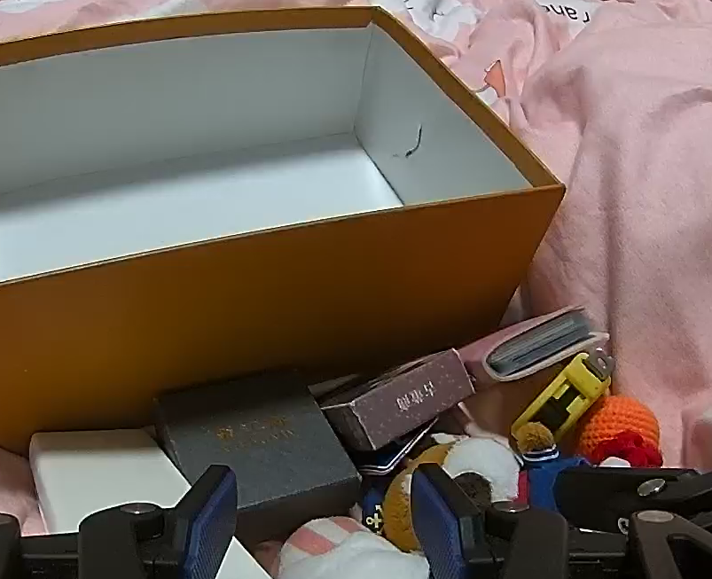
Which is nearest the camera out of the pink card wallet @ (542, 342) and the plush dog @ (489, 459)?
the plush dog
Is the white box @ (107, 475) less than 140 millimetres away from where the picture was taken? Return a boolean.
false
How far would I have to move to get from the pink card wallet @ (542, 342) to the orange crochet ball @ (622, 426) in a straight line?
5 centimetres
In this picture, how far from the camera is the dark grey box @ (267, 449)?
28 centimetres
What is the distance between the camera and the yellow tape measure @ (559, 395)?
28 centimetres
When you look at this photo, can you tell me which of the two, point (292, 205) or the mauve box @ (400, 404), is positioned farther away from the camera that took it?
point (292, 205)
